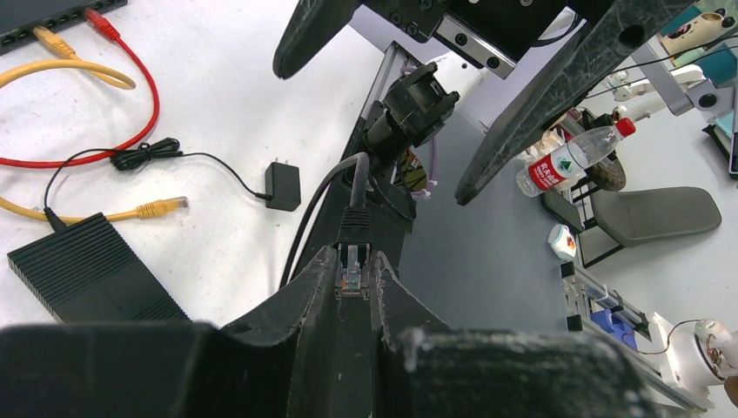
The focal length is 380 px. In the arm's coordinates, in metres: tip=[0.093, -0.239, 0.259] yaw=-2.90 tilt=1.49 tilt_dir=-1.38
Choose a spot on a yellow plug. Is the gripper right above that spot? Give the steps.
Yellow plug: pixel (52, 41)
Spot straight below the gripper: (353, 256)
Error right in the picture ≈ -0.206 m
Error up in the picture ≈ 0.263 m
Picture right, in the arm's axes = (cos(yaw), sin(yaw)) = (cos(-2.90), sin(-2.90)) = (-0.971, -0.239)
Picture up, in the arm's axes = (-sin(yaw), cos(yaw)) = (0.239, -0.971)
Move = error right * picture right + error up * picture up = -0.206 * (-0.971, -0.239) + 0.263 * (0.239, -0.971) = (0.263, -0.206) m
New position = tip + move = (0.093, -0.239) + (0.263, -0.206) = (0.356, -0.445) m
Distance to move = sqrt(0.263^2 + (-0.206)^2) = 0.334 m
Lined up (within 0.02 m)? 0.334 >= 0.02, so no
